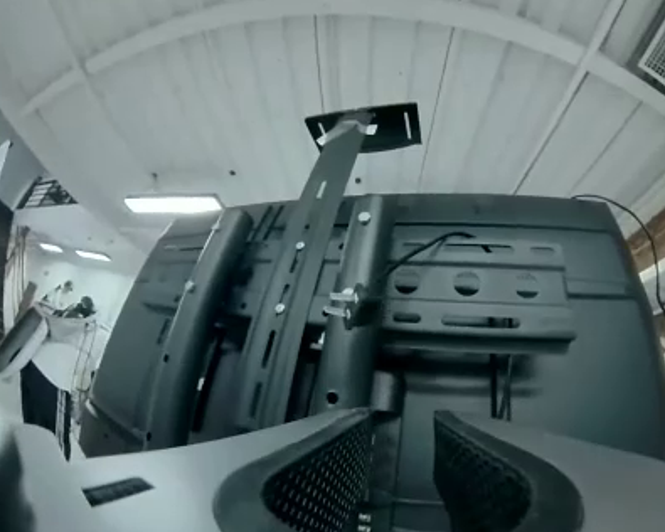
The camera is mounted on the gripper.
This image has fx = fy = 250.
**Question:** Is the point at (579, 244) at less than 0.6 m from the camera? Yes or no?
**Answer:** yes

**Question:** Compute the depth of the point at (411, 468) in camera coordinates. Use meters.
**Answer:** around 0.235 m

